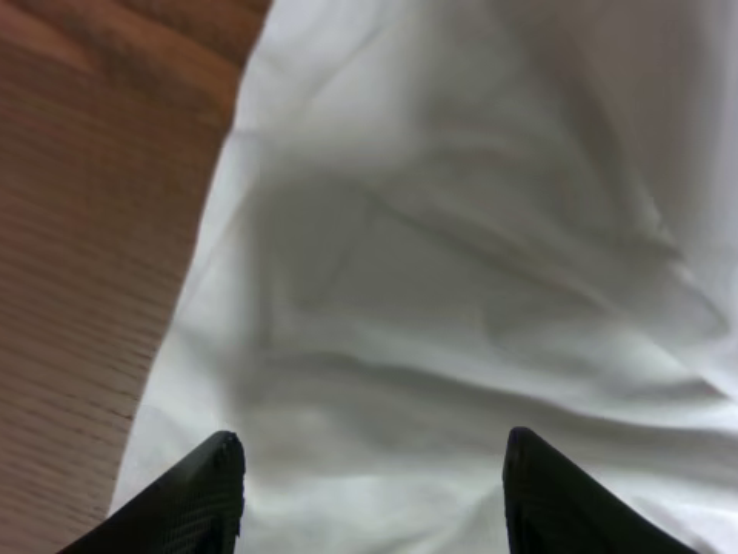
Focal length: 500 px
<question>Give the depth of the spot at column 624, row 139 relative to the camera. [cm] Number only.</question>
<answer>12.0</answer>
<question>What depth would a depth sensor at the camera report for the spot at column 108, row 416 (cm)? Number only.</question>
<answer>12.7</answer>
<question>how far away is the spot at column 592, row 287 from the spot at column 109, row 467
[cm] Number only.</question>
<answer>13.2</answer>
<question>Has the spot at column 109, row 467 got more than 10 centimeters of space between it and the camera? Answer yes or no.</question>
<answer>yes</answer>
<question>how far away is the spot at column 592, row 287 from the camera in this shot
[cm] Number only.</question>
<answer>12.4</answer>
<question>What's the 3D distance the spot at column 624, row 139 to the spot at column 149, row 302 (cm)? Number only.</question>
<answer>12.2</answer>
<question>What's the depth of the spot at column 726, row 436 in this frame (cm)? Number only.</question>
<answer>13.0</answer>
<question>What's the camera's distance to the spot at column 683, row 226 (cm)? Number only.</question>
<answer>12.3</answer>
